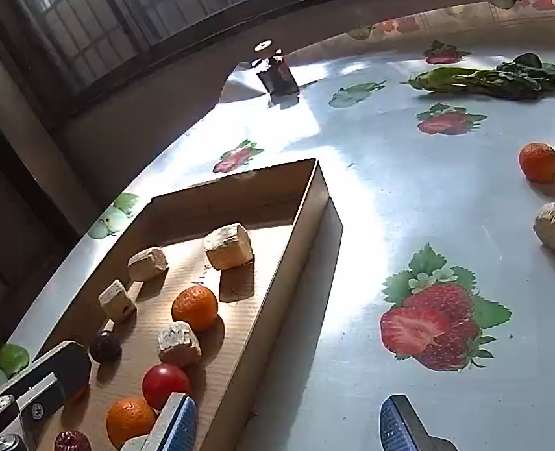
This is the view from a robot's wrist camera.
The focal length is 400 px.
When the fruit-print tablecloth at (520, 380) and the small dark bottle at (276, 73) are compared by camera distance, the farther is the small dark bottle.
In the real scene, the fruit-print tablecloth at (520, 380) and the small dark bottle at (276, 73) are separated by 64cm, point to point.
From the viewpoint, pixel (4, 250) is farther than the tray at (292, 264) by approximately 141cm.
